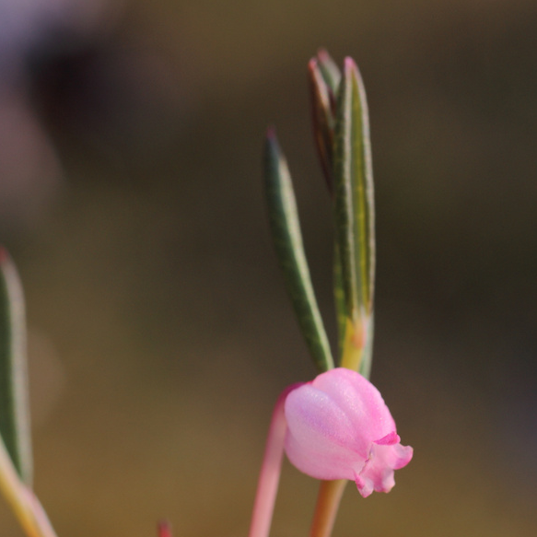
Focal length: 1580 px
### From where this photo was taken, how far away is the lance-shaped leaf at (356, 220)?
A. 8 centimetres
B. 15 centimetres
A.

